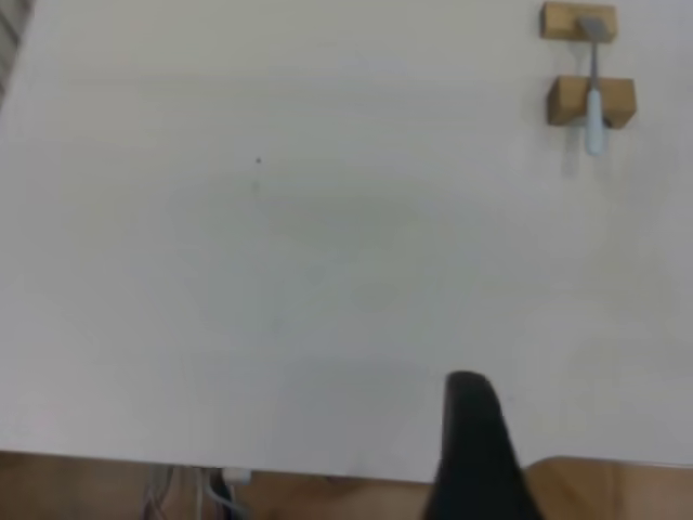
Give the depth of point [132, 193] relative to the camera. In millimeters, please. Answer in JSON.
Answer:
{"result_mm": 526}
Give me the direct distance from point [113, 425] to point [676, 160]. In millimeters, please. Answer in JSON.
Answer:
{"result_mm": 475}
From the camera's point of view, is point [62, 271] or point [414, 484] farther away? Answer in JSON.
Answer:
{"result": "point [62, 271]"}
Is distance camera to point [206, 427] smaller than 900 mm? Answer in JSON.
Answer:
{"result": true}
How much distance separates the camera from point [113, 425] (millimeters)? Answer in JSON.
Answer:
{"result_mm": 462}
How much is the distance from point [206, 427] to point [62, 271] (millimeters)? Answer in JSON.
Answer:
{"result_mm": 164}
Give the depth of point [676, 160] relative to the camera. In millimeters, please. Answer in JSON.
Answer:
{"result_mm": 540}
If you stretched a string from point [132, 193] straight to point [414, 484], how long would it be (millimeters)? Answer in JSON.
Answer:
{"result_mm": 485}
